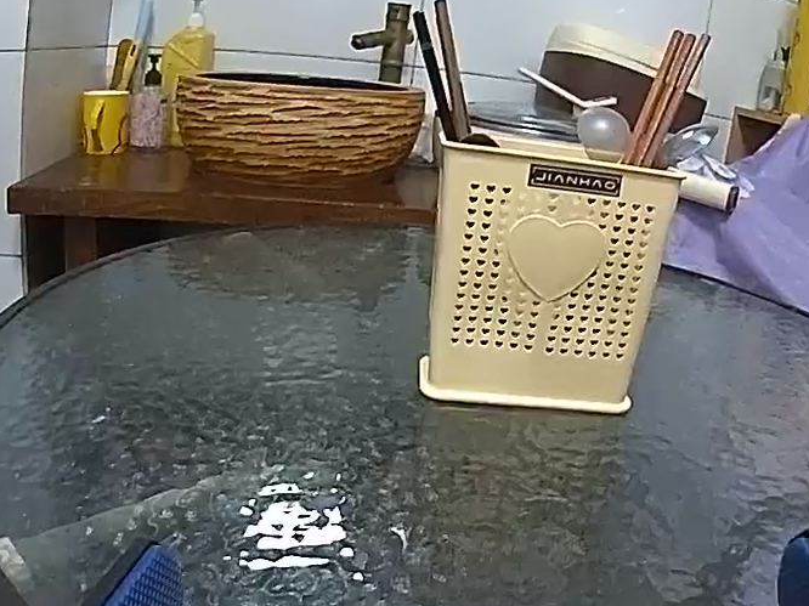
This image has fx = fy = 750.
**Question:** which of the cream perforated utensil holder and the woven basin does the camera see from farther away
Format: JSON
**Answer:** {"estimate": "woven basin"}

**Question:** Looking at the cream perforated utensil holder, how wide is it? In m, please. A rough figure will do. Format: JSON
**Answer:** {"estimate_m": 0.13}

**Question:** How far do you reckon the woven basin seen at column 243, row 124 is from the cream perforated utensil holder seen at column 547, row 239? In m, please. A rough figure will do. Format: JSON
**Answer:** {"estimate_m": 0.66}

